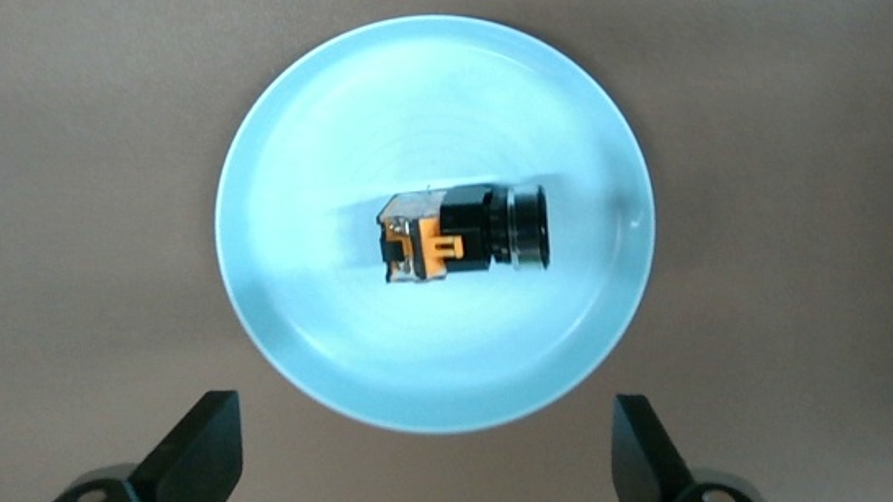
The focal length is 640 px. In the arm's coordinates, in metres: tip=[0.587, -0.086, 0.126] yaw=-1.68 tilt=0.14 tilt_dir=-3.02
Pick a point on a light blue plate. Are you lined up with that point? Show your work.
Light blue plate: at (408, 102)
Going straight down, the gripper lands at: (433, 289)
Offset right in the image ≈ -0.008 m
Offset up in the image ≈ 0.074 m
Image right, in the arm's axes = (cos(yaw), sin(yaw)) = (cos(-1.68), sin(-1.68)) = (-0.109, -0.994)
Image up, in the arm's axes = (-sin(yaw), cos(yaw)) = (0.994, -0.109)
Move = offset right · image right + offset up · image up = -0.008 · (-0.109, -0.994) + 0.074 · (0.994, -0.109) = (0.074, 0.000) m
New position = tip + move = (0.587, -0.086) + (0.074, 0.000) = (0.661, -0.086) m
Length of the move = √(0.074² + 0.000²) = 0.074 m
Lined up (within 0.02 m)? 0.074 ≥ 0.02, so no
